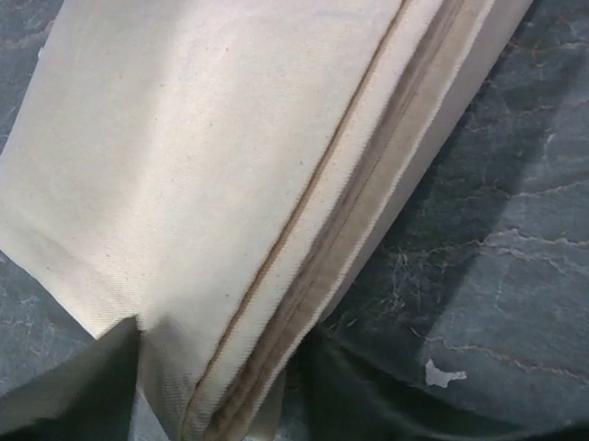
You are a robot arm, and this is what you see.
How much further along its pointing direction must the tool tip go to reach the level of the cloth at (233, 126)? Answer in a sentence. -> Counting only the direction the gripper points, the cloth at (233, 126) is ahead of the jaw tips by 35 mm.
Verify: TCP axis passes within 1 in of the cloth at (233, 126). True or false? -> false
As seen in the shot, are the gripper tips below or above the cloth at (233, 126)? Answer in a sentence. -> In the shot, the gripper tips are below the cloth at (233, 126).
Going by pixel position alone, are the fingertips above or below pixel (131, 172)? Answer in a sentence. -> The fingertips appear below pixel (131, 172) in the picture.
